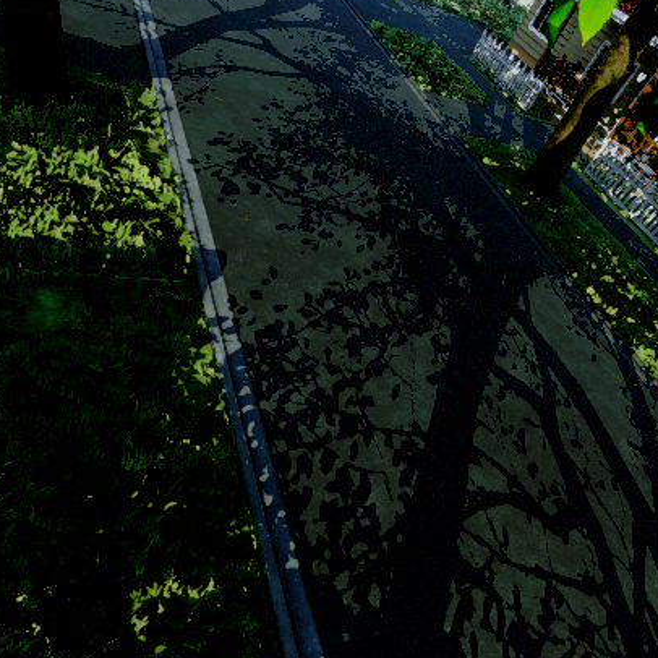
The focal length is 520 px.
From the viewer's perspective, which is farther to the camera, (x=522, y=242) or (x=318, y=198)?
(x=522, y=242)

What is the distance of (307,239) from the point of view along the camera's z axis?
7345 millimetres

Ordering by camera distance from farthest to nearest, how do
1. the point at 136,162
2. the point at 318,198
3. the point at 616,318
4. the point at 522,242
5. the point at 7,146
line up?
the point at 522,242
the point at 616,318
the point at 318,198
the point at 136,162
the point at 7,146

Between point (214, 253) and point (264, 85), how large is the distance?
18.0ft

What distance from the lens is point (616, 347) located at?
854 cm

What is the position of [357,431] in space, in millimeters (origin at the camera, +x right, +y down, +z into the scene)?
(310, 1058, 5351)

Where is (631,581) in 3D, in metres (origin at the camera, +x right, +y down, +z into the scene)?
(3.22, 2.68, 5.24)

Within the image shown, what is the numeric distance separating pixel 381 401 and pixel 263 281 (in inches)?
81.4

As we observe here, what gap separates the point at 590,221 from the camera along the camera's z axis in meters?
11.9

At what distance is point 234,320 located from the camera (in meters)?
5.85

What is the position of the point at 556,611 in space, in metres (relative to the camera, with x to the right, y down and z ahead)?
(2.15, 2.66, 4.71)

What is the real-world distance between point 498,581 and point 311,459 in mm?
2081

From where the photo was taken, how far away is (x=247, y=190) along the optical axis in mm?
7626

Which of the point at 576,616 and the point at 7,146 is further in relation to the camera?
the point at 7,146

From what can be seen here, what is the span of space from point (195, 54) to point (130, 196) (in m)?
5.05

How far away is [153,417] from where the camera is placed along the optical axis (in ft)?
15.3

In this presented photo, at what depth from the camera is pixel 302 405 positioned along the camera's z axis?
211 inches

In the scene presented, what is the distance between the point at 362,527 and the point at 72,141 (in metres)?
5.82

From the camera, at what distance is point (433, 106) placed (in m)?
13.5

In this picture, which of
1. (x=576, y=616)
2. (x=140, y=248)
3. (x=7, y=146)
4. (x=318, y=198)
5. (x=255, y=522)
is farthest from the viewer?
(x=318, y=198)

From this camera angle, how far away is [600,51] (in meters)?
17.7

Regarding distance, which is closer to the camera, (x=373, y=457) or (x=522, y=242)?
(x=373, y=457)

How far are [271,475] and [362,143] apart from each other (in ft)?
24.6
